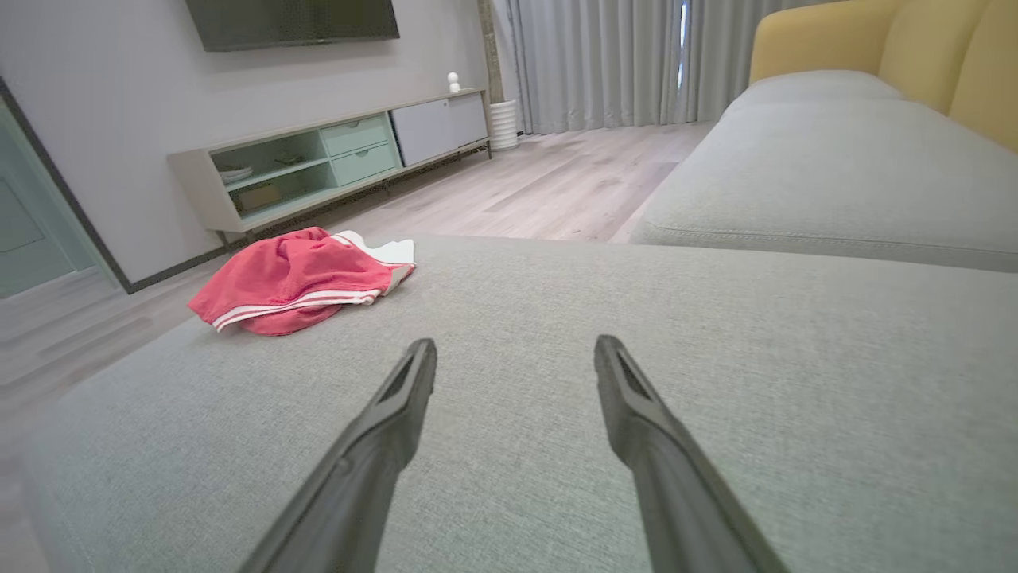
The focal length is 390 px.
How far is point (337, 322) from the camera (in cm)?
35.9
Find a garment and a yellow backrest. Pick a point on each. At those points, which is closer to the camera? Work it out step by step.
Garment: at (308, 271), depth ≈ 37.5 cm
Yellow backrest: at (927, 50), depth ≈ 118.9 cm
Depths: 37.5 < 118.9
Closer to the camera: garment
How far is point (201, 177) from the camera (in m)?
1.635
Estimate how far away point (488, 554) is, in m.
0.169
